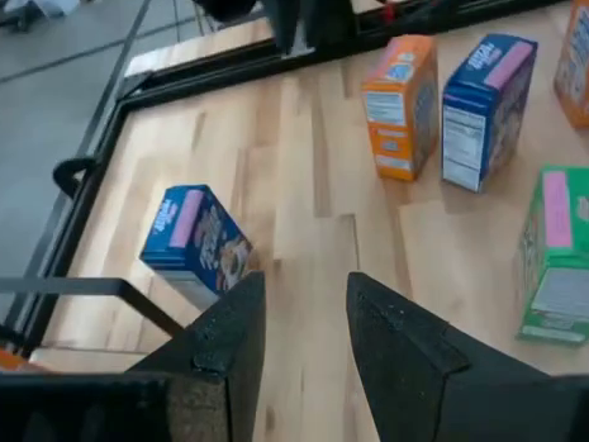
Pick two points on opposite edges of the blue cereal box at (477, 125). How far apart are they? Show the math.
Actual span ≈ 13.5 cm
Edges: (464, 186), (498, 34)
Apparent span = sqrt((498 - 464)^2 + (186 - 34)^2) = 156 px
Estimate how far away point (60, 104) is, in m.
2.700
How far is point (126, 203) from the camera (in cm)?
55.5
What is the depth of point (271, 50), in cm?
64.1
